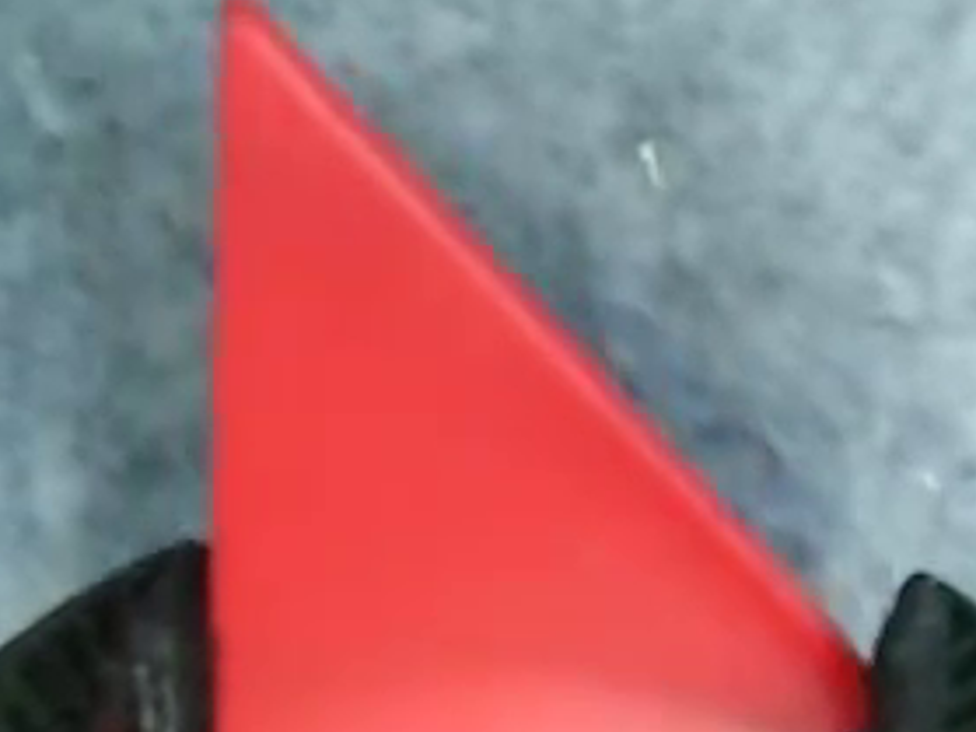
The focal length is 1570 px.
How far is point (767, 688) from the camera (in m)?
0.11
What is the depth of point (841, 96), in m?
0.12
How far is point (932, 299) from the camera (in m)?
0.12
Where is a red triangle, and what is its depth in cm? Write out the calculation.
Pixel: (515, 670)
Opposite edges: (216, 569), (786, 574)
Span in the image = √((786 - 216)² + (574 - 569)²) = 570 px
Physical span ≈ 4.1 cm
Distance from the camera = focal length × physical span / span in the image = 1570 × 4.1 / 570 = 11.3 cm
